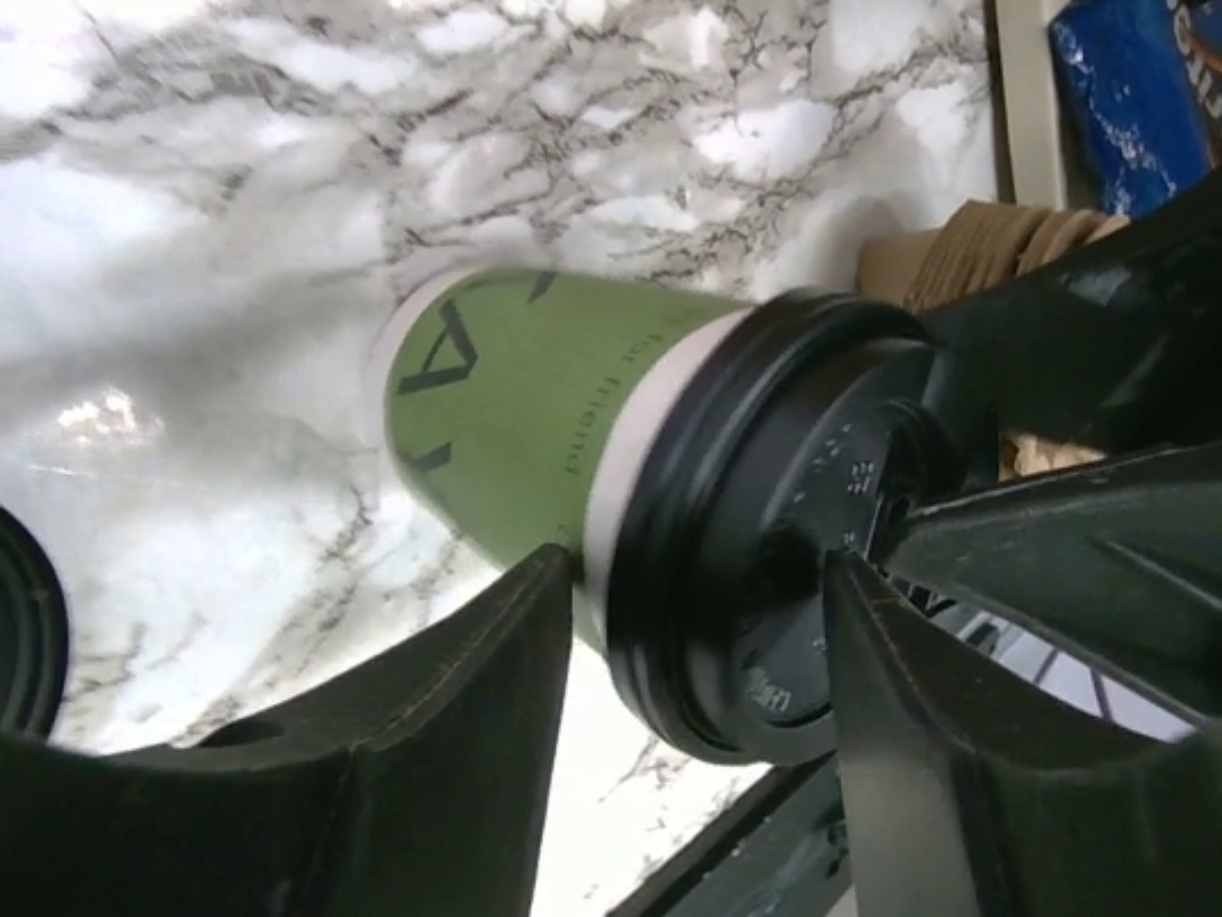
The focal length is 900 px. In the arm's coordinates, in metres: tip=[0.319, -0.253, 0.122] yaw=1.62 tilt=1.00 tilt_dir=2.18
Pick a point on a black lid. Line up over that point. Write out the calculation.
Black lid: at (33, 603)
Where the gripper would land: (697, 568)
Error right in the image ≈ -0.070 m
Error up in the image ≈ -0.005 m
Image right, in the arm's axes = (cos(yaw), sin(yaw)) = (cos(1.62), sin(1.62)) = (-0.049, 0.999)
Image up, in the arm's axes = (-sin(yaw), cos(yaw)) = (-0.999, -0.049)
Move = error right · image right + error up · image up = -0.070 · (-0.049, 0.999) + (-0.005) · (-0.999, -0.049) = (0.008, -0.070) m
New position = tip + move = (0.319, -0.253) + (0.008, -0.070) = (0.327, -0.323) m
Distance to move = √(0.008² + (-0.070)²) = 0.070 m
Already lined up (within 0.02 m)? 0.070 ≥ 0.02, so no
